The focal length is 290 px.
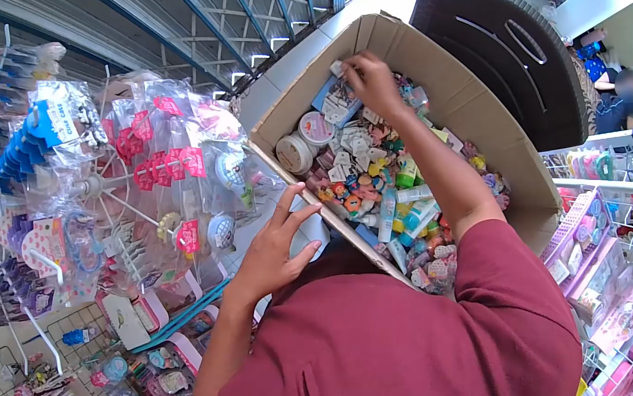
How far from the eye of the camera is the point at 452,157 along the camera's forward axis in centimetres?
39.2

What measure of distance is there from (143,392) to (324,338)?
932 mm

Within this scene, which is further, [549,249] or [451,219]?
[549,249]

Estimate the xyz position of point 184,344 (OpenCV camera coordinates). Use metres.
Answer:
(-0.426, 0.485, 0.774)

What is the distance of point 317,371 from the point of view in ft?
0.73

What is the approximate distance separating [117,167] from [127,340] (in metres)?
0.69

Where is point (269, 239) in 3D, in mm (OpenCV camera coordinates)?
(-66, 59, 399)

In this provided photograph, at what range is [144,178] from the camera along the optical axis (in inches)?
14.93

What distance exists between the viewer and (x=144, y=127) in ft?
1.22

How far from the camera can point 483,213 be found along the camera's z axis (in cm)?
35.5

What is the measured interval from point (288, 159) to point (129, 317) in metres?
0.74

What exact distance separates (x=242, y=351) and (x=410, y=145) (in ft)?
1.36

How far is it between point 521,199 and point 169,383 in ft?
3.96

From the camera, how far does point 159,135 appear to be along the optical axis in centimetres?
37.4

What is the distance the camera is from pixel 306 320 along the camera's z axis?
31.2cm

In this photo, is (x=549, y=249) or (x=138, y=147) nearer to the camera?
(x=138, y=147)

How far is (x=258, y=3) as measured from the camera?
1000 mm

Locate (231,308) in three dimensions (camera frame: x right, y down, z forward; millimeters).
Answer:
(-120, 159, 375)

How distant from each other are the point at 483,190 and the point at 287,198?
29.4 cm

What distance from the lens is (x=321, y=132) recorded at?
609mm
